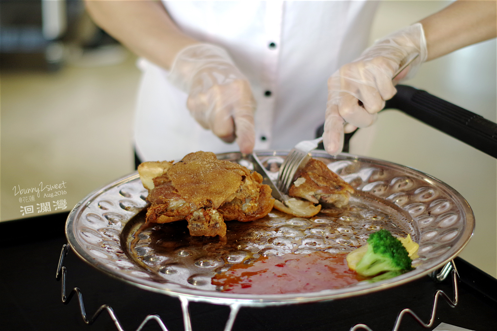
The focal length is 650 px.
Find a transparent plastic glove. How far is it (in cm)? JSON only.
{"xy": [369, 83], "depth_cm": 68.2}
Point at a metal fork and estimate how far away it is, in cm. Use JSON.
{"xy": [306, 148], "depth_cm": 66.6}
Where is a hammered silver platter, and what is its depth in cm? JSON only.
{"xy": [271, 234], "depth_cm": 59.9}
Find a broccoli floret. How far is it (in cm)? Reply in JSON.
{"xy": [384, 256], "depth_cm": 52.1}
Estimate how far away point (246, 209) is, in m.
0.617
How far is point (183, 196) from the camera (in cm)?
59.3
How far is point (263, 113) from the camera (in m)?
0.822
